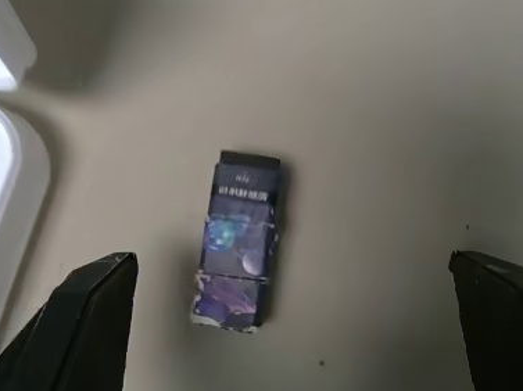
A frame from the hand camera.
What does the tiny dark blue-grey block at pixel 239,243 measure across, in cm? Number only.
1.9

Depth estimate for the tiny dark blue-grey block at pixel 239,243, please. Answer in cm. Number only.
13.1

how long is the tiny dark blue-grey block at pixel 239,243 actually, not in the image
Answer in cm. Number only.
4.3

